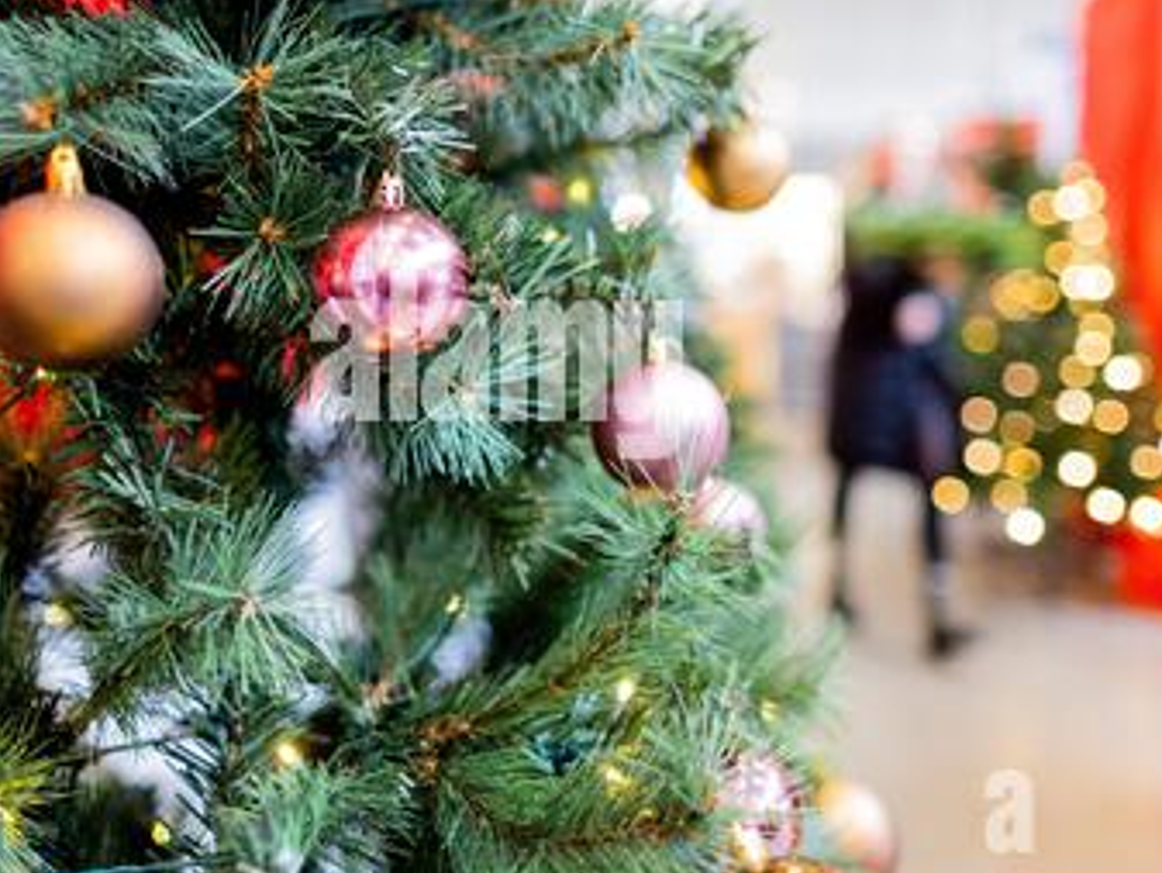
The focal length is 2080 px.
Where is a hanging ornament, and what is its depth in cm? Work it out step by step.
Location: (63, 274)
Edges: (53, 153), (94, 364)
Size in the image = sqrt((94 - 53)^2 + (364 - 153)^2) = 215 px
Actual size ≈ 6.4 cm
Distance from the camera = focal length * actual size / size in the image = 2080 * 6.4 / 215 = 61.9 cm
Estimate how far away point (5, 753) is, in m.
0.672
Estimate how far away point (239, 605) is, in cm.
64.9
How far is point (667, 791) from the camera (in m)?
0.665
